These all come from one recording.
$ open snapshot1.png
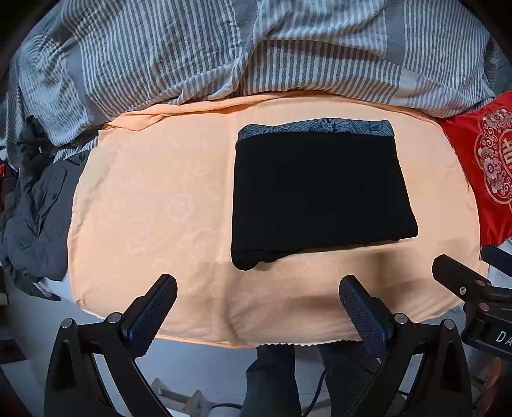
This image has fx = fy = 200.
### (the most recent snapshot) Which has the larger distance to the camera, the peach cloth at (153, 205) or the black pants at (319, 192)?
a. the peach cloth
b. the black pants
a

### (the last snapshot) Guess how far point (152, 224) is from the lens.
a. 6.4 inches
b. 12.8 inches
b

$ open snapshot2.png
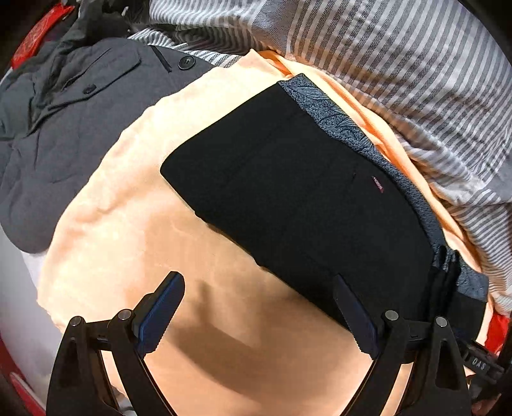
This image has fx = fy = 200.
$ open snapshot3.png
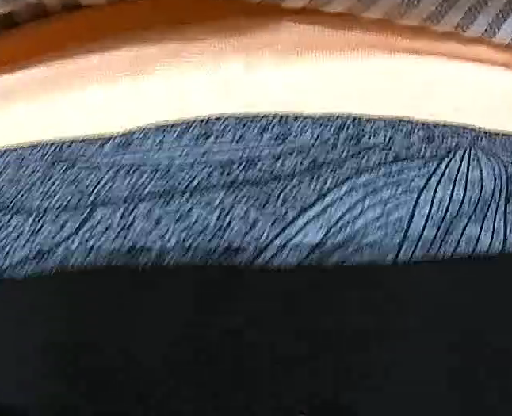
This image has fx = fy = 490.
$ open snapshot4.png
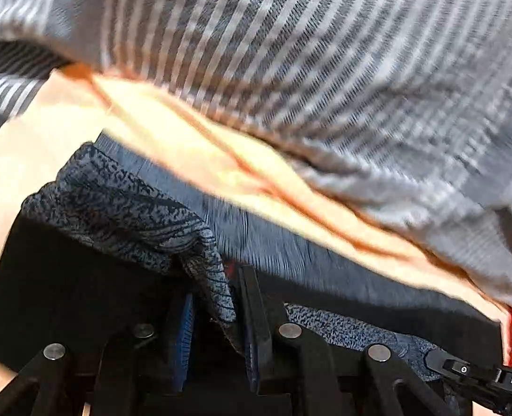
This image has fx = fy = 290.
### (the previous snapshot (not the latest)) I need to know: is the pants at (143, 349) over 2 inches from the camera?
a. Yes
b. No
a

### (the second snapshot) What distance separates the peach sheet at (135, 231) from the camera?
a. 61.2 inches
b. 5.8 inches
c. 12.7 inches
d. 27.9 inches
b

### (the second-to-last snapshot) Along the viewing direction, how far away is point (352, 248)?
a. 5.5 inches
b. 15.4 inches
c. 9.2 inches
a

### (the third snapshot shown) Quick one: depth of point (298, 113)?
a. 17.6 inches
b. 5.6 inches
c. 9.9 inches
b

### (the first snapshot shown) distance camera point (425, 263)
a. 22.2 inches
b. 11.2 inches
b

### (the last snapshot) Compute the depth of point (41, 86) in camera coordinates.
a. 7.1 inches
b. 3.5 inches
a

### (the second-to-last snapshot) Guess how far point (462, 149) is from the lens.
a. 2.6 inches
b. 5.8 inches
b

